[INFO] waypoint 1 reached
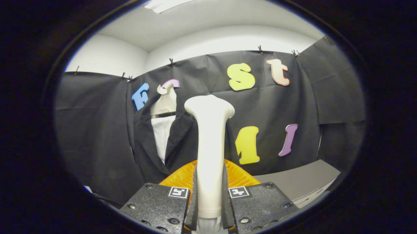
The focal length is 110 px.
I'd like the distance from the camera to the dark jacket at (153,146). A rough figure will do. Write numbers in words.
Thirty-three centimetres.
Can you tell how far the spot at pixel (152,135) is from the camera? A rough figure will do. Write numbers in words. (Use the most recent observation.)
Thirty-five centimetres.
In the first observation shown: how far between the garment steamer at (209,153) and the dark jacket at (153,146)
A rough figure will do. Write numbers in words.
Thirty-one centimetres.
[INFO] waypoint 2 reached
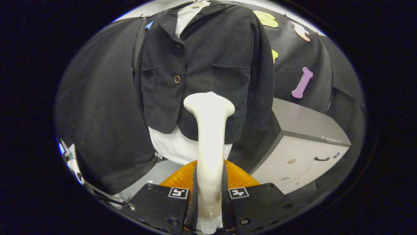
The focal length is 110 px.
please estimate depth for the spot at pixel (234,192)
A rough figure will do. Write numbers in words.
Six centimetres.
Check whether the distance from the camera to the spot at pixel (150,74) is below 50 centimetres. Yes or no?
Yes.
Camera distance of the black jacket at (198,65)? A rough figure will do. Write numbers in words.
Twenty-three centimetres.
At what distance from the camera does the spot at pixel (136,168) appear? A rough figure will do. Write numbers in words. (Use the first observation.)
Seventy-six centimetres.
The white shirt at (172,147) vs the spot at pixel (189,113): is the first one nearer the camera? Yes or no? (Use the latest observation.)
No.
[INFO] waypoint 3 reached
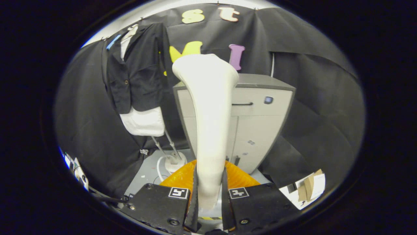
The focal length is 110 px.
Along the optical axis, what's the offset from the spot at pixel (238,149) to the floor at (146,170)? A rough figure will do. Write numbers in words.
Twenty-eight centimetres.
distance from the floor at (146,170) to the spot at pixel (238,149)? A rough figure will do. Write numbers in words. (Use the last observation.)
Eighty-four centimetres.
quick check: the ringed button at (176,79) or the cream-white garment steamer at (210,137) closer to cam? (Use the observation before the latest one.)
The cream-white garment steamer.
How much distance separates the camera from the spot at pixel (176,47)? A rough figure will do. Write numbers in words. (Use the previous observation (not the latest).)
Twenty-one centimetres.
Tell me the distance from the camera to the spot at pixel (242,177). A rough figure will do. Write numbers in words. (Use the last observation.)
Nine centimetres.
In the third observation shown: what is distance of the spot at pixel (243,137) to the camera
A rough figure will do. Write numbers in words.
Thirty-eight centimetres.
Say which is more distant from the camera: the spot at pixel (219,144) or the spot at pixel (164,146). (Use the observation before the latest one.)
The spot at pixel (164,146).
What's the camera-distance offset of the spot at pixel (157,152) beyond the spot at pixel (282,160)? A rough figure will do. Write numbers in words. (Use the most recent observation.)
Thirty-one centimetres.
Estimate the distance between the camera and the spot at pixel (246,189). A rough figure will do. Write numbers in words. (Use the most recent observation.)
Six centimetres.
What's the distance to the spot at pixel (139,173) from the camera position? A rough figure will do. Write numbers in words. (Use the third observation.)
Sixty-four centimetres.
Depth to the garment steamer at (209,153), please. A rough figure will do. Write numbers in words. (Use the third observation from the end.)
Twelve centimetres.
